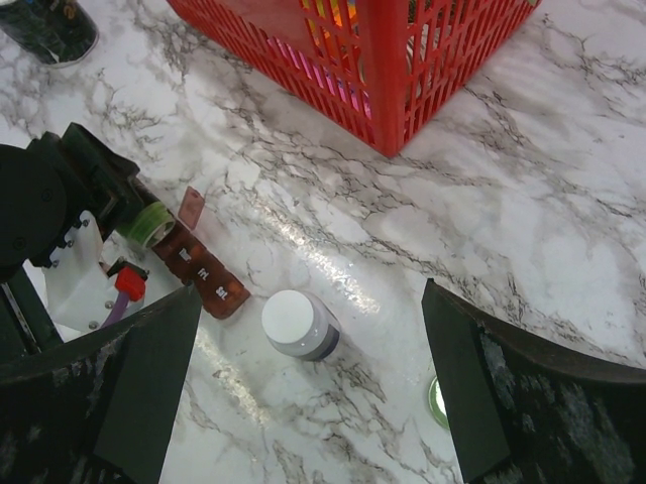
range to the white cap at column 288, row 312 (cm): 28
camera range to the bottle at column 301, row 328 (cm): 28
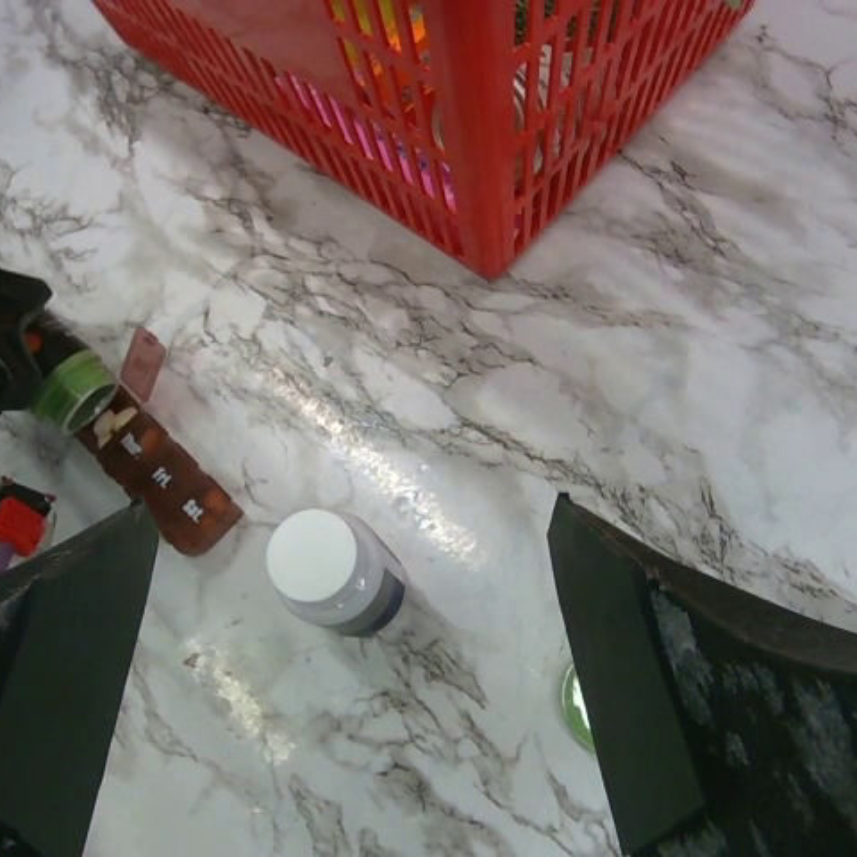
range to the white cap at column 311, row 554 (cm): 29
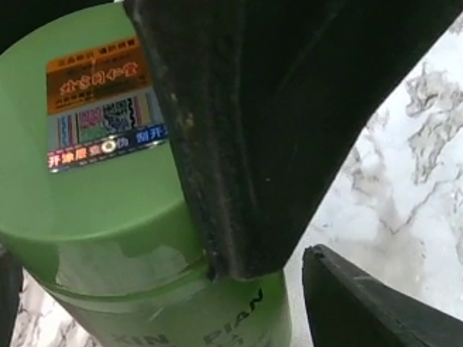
range to the green pill bottle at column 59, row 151 (cm): 8
